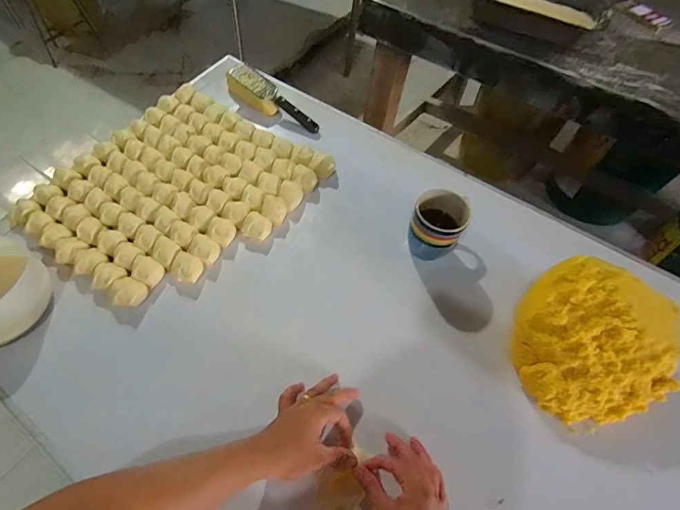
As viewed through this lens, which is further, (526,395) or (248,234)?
(248,234)

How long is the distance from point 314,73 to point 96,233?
226.9 centimetres

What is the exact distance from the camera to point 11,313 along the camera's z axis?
0.540m

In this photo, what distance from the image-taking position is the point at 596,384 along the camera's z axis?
538 millimetres

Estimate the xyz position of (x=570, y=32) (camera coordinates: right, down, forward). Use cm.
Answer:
(67.6, -65.8, 119.4)

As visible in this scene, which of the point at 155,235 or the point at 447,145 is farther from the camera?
the point at 447,145

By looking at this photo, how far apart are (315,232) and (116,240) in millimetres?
348

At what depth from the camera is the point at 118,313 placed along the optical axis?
23.36 inches

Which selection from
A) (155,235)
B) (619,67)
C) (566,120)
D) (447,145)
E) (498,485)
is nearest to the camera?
(498,485)

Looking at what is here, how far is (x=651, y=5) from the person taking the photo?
1.335 m

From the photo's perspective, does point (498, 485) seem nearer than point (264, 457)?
No

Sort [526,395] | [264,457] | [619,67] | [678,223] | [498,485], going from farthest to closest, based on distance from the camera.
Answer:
[678,223] → [619,67] → [526,395] → [498,485] → [264,457]

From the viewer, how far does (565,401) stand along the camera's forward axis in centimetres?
55.1

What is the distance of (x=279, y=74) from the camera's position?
260.5 centimetres

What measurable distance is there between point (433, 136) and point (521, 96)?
0.467 metres

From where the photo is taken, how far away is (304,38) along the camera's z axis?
249.3 centimetres

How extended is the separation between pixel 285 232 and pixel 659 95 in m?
0.982

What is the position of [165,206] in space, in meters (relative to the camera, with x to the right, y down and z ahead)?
(-0.317, -0.087, 0.675)

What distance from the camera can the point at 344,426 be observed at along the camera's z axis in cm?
49.3

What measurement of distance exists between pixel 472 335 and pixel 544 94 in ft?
5.202

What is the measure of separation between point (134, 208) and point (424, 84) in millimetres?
1516

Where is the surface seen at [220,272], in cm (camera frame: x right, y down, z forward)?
(-20.8, 3.0, 65.1)

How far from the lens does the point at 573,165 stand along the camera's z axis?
1885 mm
